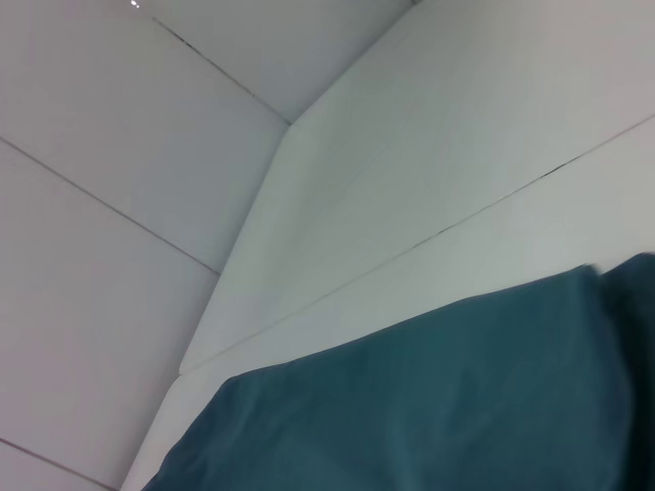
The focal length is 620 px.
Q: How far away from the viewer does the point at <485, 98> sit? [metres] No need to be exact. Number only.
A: 0.60
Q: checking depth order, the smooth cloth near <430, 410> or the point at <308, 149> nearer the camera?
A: smooth cloth near <430, 410>
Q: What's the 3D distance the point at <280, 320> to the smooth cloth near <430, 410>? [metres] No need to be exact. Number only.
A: 0.35
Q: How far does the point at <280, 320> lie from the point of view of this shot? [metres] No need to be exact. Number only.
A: 0.72
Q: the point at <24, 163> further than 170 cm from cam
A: no
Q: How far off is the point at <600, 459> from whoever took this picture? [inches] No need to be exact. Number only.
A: 11
